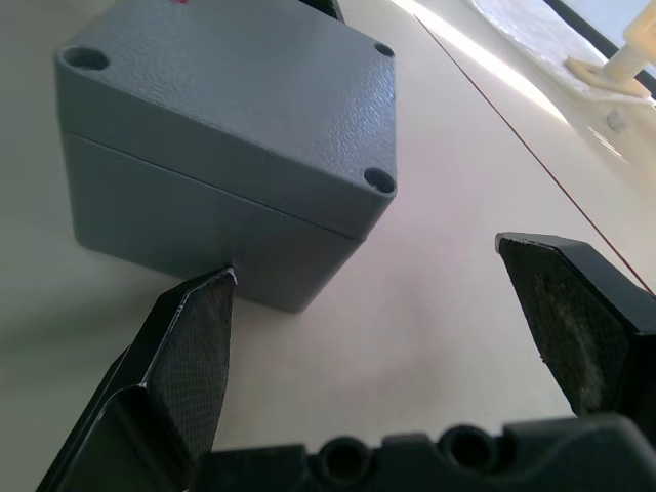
What distance separates the surface at 300,145 from the camera?
(A) 3.9cm (B) 8.3cm (C) 18.0cm (D) 39.0cm
-> (B)
Can you tell if the surface at 227,133 is closer to the camera than the surface at 382,345?
(A) No (B) Yes
-> (B)
What's the distance to the surface at 284,404 from the camera position?
(A) 6.6cm (B) 10.2cm
-> (B)
As seen in the photo, which lies farther from the camera: the surface at 513,30 or the surface at 200,153?
(A) the surface at 513,30 (B) the surface at 200,153
-> (A)
At what distance from the camera does the surface at 158,375 appear?
(A) 10.6cm (B) 18.1cm (C) 31.0cm (D) 6.2cm
-> (D)
Estimate how far the surface at 200,153 lies from the surface at 382,345 in the physical scene.
(A) 15.2cm (B) 8.3cm
-> (B)
Work out how far the surface at 513,30 is from the surface at 300,145.
(A) 46.6cm (B) 22.7cm (C) 195.9cm (D) 95.5cm
-> (A)
